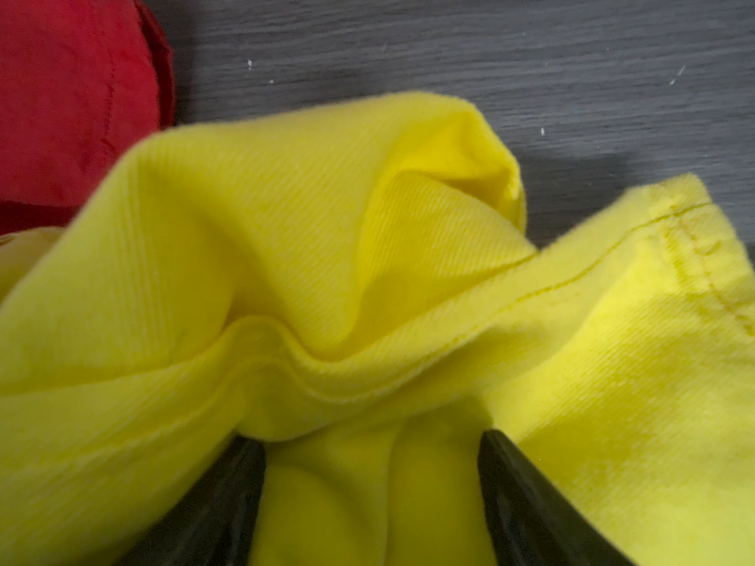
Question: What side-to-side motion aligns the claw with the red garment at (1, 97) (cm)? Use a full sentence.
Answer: Lining my fingers up with the red garment at (1, 97) takes a sideways move of 11.5 centimeters left.

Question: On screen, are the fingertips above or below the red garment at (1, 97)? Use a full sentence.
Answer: In the camera image, the fingertips are below the red garment at (1, 97).

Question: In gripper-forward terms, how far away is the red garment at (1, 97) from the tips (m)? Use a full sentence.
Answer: The along-axis distance from the fingertips to the red garment at (1, 97) works out to 0.050 meters.

